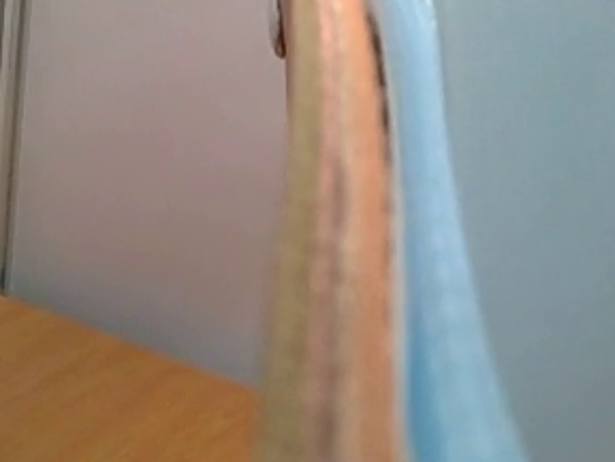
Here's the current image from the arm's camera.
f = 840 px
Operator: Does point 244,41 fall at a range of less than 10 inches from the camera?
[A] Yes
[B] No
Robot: [B]
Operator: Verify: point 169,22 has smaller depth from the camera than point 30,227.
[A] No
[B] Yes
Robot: [B]
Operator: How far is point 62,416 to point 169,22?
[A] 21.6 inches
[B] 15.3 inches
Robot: [B]
